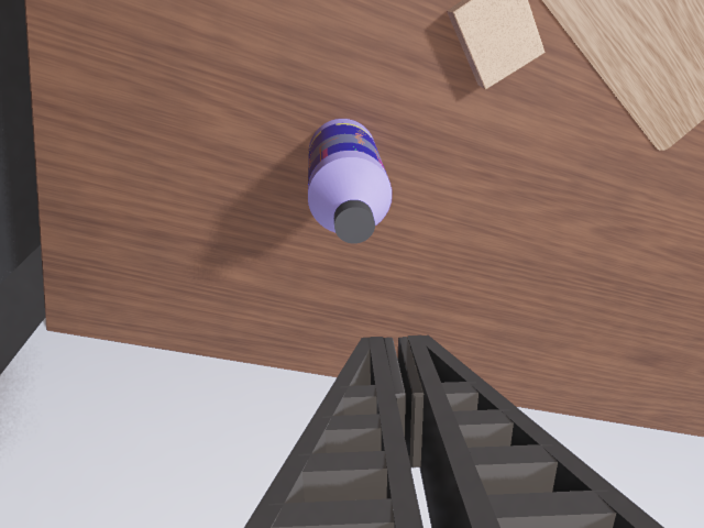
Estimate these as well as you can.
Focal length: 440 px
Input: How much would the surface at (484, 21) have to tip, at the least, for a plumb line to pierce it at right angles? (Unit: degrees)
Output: 0°.
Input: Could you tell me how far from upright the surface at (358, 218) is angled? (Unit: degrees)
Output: 90°.
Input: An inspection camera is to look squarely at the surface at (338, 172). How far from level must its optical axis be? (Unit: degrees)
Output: 34°.
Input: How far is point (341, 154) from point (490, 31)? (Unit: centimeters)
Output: 17.4 cm.
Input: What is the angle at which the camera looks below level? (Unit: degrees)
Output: 56°.
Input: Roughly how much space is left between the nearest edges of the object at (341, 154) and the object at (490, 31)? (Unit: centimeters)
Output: 11.2 cm.
